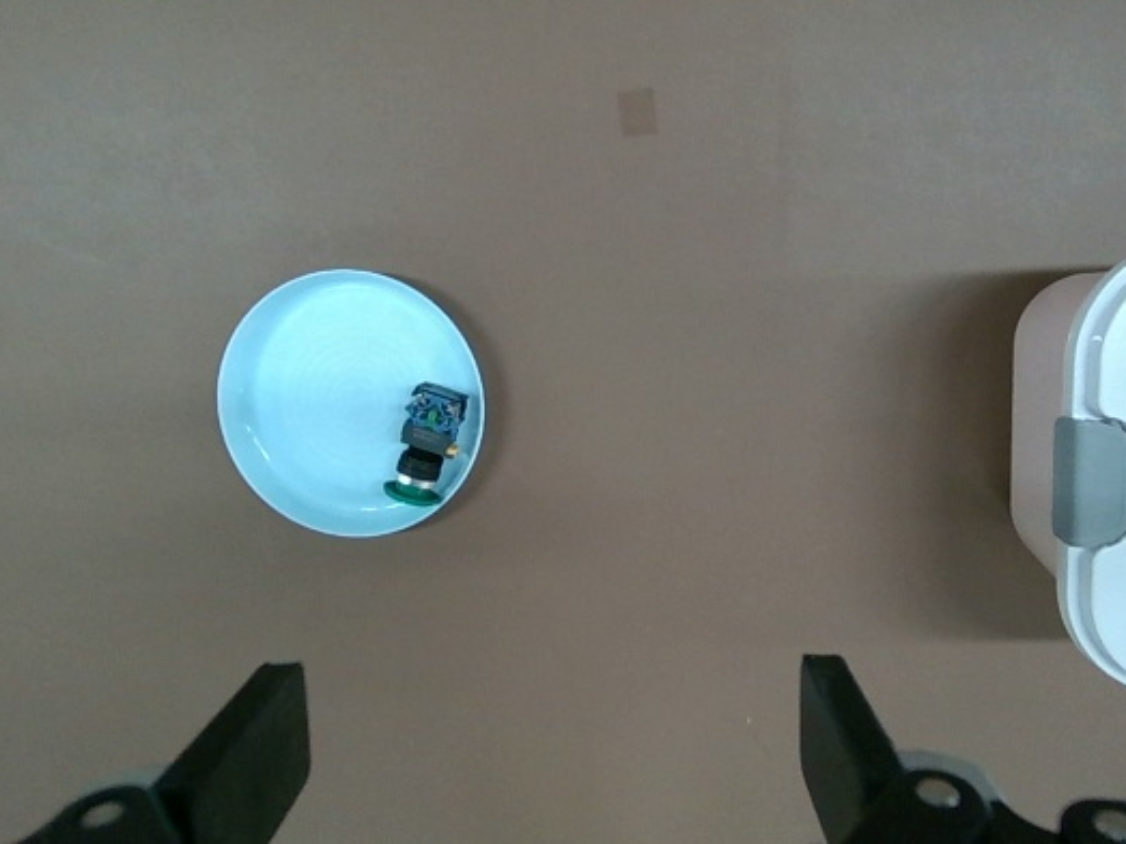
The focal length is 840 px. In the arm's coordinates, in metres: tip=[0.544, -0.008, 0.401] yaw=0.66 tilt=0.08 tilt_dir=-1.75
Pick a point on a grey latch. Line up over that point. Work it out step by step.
Grey latch: pixel (1094, 451)
Spot straight below the gripper: (633, 364)
Offset right in the image ≈ 0.233 m
Offset up in the image ≈ -0.024 m
Image right, in the arm's axes = (cos(yaw), sin(yaw)) = (cos(0.66), sin(0.66)) = (0.790, 0.613)
Image up, in the arm's axes = (-sin(yaw), cos(yaw)) = (-0.613, 0.790)
Move = offset right * image right + offset up * image up = 0.233 * (0.790, 0.613) + (-0.024) * (-0.613, 0.790) = (0.199, 0.124) m
Goal = tip + move = (0.544, -0.008) + (0.199, 0.124) = (0.743, 0.116) m
Distance to move = sqrt(0.199^2 + 0.124^2) = 0.234 m
Lined up to begin with (within 0.02 m)? 0.234 >= 0.02, so no
